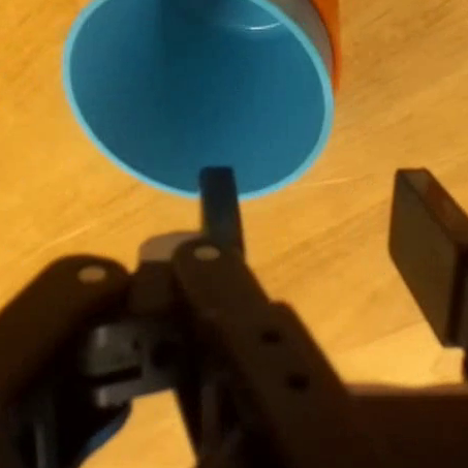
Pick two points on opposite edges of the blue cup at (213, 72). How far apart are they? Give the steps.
Real span ≈ 8.0 cm
Endpoints: (63, 72), (332, 72)
Apparent span = 332 − 63 = 269 px
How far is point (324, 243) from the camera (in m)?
0.38
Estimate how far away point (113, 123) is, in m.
0.25
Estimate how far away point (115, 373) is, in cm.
11.6
